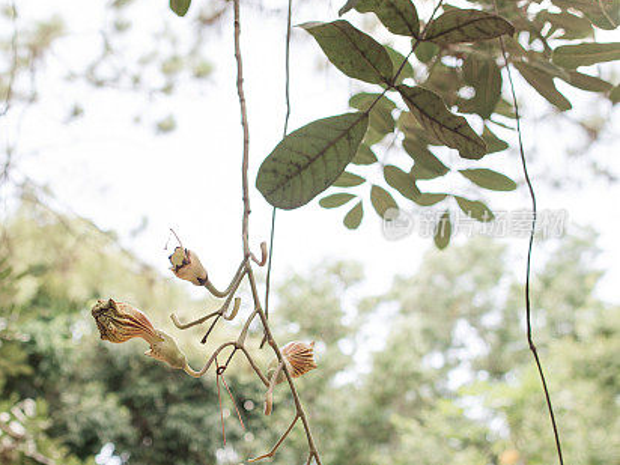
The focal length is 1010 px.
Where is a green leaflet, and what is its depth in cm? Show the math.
Position in the image: (309, 160)
Endpoints: (265, 197), (364, 116)
Span in the image = √((364 − 265)² + (197 − 116)²) = 128 px
Actual span ≈ 12.8 cm
Distance = focal length × actual span ÷ span in the image = 1010 × 12.8 ÷ 128 = 101.0 cm
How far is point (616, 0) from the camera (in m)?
1.287
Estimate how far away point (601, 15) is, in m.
1.292
